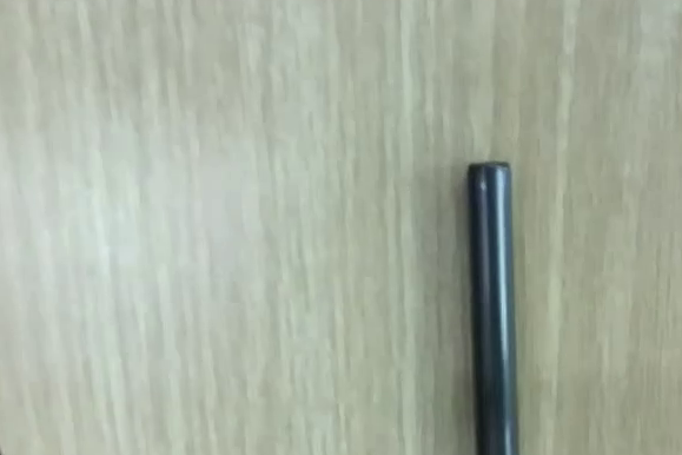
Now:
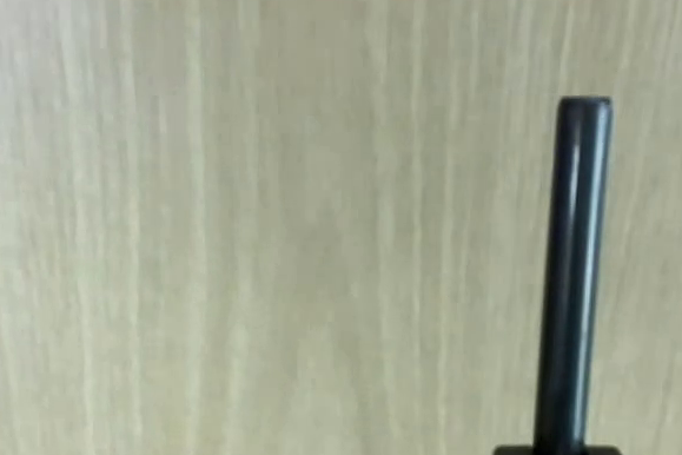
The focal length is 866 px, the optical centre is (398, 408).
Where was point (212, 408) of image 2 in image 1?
out of view
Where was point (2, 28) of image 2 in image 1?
[353, 402]
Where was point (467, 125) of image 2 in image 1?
out of view
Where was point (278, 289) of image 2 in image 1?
out of view
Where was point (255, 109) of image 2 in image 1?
out of view
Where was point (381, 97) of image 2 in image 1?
out of view
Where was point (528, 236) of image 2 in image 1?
out of view
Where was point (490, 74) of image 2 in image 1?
out of view
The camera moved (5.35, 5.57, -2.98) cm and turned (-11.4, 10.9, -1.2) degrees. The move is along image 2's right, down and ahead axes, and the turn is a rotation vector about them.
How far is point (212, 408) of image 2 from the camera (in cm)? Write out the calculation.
In image 1: out of view, so can't triangulate
Depth: about 28.2 cm
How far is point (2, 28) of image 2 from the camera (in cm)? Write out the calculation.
In image 1: (353, 402)
Lens distortion: small
Corrected for the turn = (353, 402) rotated by (11.4, -10.9, 1.2) degrees = (183, 221)
Parallax in y = 221 - 28 = 193 px
Pixels from centre = 221 - 408 = -187 px
Depth = (focal length * move down - pixels from centre * move ahead) / parallax = (866 * 5.57 - (-187) * (-2.98)) / 193 = (4823.62 - 557.26) / 193 = 4266.36 / 193 = 22.1 cm
